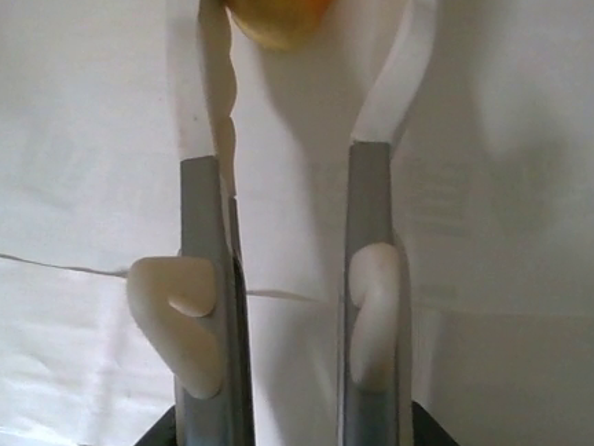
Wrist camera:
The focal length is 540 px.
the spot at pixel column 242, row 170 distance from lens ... 17.8cm
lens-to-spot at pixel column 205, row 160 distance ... 9.4cm
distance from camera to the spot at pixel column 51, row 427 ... 19.7cm
